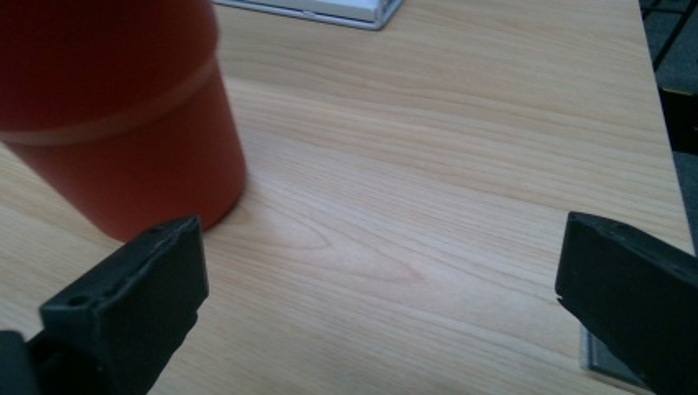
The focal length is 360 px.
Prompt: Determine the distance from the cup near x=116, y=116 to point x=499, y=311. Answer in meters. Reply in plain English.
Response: About 0.147 m, straight-line.

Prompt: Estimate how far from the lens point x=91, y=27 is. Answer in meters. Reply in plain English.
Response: 0.088 m, roughly.

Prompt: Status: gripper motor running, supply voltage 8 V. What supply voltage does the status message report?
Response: 8 V

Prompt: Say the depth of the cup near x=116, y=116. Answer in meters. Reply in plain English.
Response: 0.104 m, roughly.

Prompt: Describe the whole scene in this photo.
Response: A large reddish container stands on a light tabletop at the upper left, with part of a white or silver object at the top edge. Two dark gripper fingers reach in from the lower left and right. A flat grey-edged object is partly hidden behind the right finger, and a darker floor area shows beyond the table's edge.

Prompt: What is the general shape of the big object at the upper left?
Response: A tapered cylinder

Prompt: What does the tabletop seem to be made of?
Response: It seems to be made of wood or a wood-look laminate.

